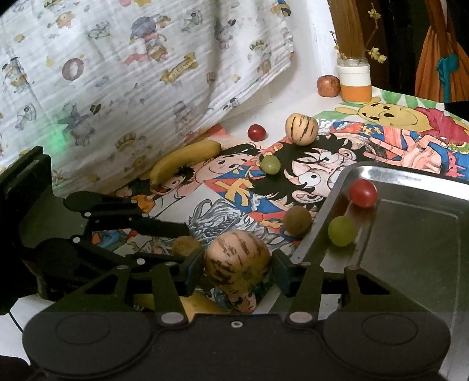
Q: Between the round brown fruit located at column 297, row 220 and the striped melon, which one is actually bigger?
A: the striped melon
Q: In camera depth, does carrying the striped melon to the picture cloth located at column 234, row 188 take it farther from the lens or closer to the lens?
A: farther
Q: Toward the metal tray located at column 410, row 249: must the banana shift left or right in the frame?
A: right
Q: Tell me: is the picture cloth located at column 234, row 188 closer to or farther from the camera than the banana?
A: farther
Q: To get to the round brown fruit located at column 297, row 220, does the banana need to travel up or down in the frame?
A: up
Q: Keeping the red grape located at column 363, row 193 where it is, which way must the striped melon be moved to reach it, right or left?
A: right
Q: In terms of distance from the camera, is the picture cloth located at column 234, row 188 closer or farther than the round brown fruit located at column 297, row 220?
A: farther
